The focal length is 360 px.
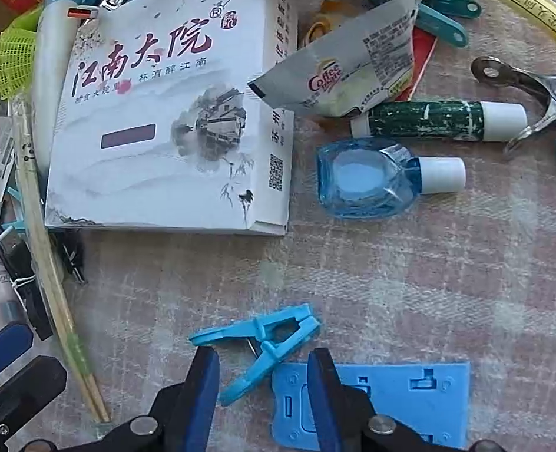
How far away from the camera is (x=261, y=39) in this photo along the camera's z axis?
120 mm

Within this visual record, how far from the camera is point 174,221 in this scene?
0.13 m

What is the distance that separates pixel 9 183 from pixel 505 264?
0.27 metres

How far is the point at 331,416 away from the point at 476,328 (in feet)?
0.22

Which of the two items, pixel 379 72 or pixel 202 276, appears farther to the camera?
pixel 202 276

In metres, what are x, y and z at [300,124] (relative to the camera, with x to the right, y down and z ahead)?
(0.010, -0.045, 0.155)

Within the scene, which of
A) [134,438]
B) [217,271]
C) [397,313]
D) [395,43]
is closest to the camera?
[134,438]

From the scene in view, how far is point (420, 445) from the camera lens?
66mm

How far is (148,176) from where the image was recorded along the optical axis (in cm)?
13.2

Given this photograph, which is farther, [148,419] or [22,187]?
[22,187]

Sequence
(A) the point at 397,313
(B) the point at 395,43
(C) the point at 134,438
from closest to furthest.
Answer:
(C) the point at 134,438
(B) the point at 395,43
(A) the point at 397,313

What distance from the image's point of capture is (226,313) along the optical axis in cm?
15.1

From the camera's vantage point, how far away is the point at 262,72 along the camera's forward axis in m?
0.12

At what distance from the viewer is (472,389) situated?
110mm

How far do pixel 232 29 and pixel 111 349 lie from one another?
0.537ft

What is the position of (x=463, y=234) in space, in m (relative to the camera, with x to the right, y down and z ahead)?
(0.069, 0.002, 0.123)

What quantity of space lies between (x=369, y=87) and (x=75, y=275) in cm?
18.2

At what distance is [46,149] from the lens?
0.16 meters

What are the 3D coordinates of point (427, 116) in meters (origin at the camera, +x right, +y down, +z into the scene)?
(0.055, -0.041, 0.120)

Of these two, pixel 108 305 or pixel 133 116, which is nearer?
pixel 133 116

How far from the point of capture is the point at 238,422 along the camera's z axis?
13.9 centimetres

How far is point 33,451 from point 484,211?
0.517ft

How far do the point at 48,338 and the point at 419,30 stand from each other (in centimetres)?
27.3
